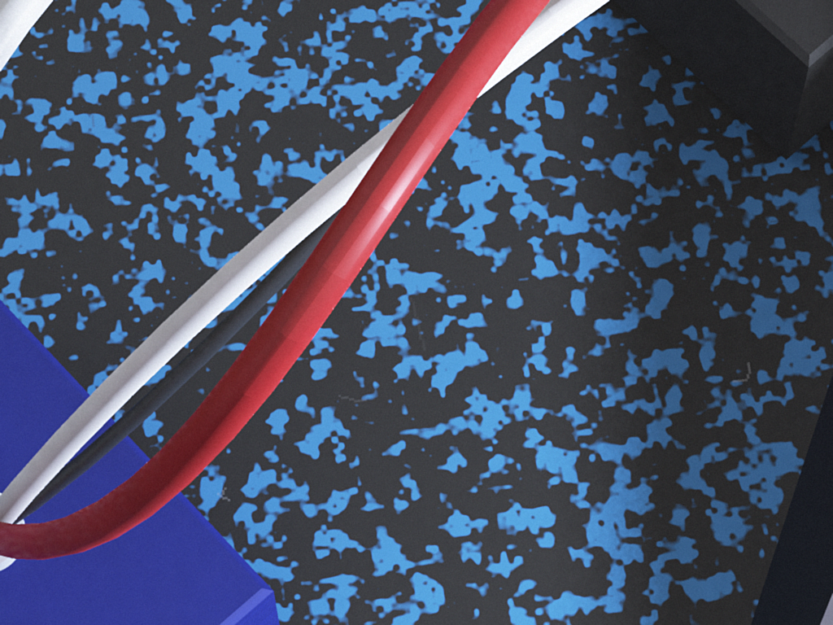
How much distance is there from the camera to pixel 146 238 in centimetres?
84.8

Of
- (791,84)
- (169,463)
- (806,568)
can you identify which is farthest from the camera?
(791,84)

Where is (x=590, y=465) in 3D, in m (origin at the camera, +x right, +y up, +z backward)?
(0.048, -0.042, -0.820)

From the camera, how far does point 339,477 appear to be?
0.819m

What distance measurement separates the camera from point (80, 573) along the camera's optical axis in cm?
74.2

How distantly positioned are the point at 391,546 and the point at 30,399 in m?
0.114

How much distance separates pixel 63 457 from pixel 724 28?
25.4 cm

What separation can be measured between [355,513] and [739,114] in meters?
0.164

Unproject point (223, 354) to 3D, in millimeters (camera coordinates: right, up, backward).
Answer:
(-55, -12, -834)

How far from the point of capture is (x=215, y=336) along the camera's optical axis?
0.649m

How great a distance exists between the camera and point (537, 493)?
0.817m

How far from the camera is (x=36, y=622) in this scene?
0.738 meters

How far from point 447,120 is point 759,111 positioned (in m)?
0.377

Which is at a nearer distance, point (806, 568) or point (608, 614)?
point (806, 568)

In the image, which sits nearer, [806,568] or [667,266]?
[806,568]

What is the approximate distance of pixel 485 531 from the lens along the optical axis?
813 mm

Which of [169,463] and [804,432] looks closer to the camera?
[169,463]

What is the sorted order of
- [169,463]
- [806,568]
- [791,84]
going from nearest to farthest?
1. [806,568]
2. [169,463]
3. [791,84]

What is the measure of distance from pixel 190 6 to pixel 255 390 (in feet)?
1.318

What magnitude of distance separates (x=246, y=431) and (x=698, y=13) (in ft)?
0.570

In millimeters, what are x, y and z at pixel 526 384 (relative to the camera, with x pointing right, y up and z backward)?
(31, -20, -829)

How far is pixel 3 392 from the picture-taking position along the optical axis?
2.499 feet

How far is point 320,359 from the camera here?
0.833 meters
